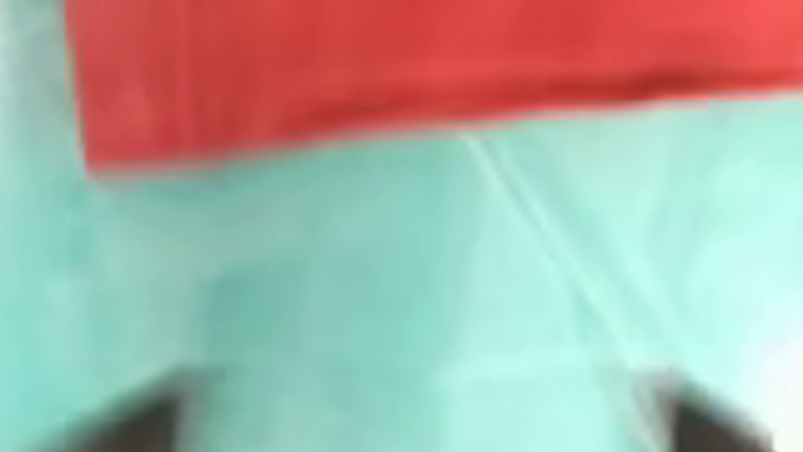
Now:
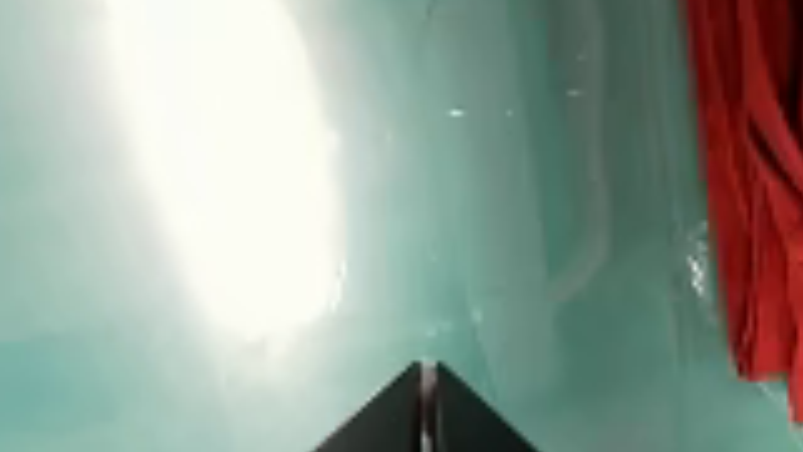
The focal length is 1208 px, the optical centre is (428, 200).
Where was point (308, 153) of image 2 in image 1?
out of view
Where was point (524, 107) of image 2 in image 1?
out of view
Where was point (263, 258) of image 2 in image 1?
out of view
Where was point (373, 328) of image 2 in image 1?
out of view
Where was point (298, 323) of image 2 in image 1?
out of view
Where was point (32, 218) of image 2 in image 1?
out of view
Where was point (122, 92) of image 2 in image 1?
out of view
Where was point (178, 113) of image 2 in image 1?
out of view
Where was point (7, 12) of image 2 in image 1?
out of view
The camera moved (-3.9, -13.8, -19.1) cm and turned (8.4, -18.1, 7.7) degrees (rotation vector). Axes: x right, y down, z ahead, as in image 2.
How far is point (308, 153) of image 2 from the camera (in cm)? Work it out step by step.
Match in image 1: out of view, so can't triangulate
Depth by eye: about 34.9 cm
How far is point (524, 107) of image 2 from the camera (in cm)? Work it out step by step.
Match in image 1: out of view, so can't triangulate
Depth by eye: about 34.7 cm
